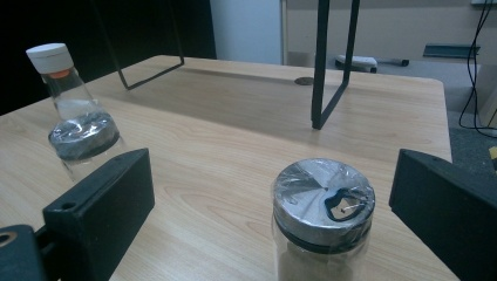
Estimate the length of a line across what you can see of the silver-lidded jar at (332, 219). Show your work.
True span ~ 5.0 cm
Endpoints: (272, 219), (372, 219)
Span in pixels = 372 - 272 = 100 px
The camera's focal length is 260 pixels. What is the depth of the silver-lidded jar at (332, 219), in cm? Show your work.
Depth = focal length * true span / span in pixels = 260 * 5.0 / 100 = 13.0 cm
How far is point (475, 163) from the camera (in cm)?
119.8
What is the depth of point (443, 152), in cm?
34.5
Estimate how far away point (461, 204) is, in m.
0.066
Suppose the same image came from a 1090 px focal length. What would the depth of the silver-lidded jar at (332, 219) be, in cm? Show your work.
Depth = focal length * true span / span in pixels = 1090 * 5.0 / 100 = 54.5 cm
